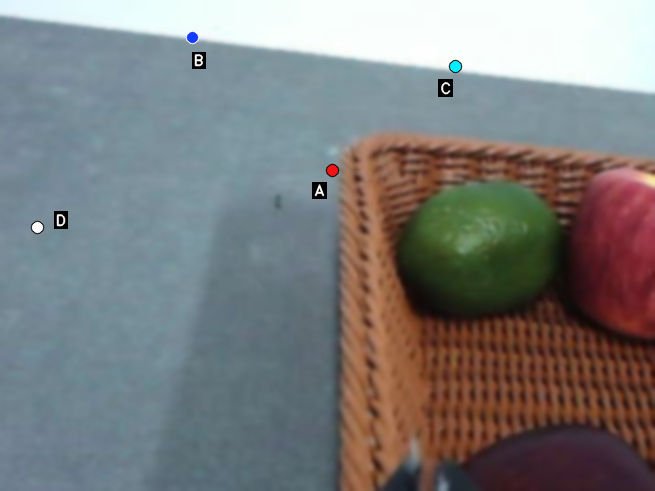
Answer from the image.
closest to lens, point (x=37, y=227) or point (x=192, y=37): point (x=37, y=227)
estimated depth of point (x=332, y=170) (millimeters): 520
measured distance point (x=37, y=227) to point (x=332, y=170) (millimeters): 174
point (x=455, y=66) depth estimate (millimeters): 726
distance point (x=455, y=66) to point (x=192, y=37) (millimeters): 222
